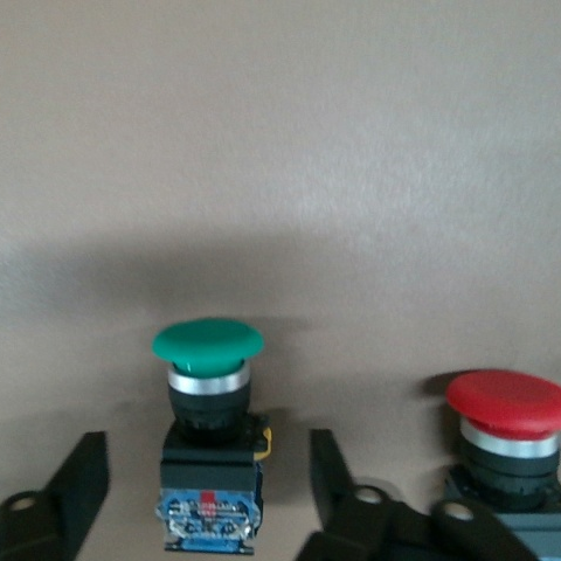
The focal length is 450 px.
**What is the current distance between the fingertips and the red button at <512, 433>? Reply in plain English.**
roughly 10.1 centimetres

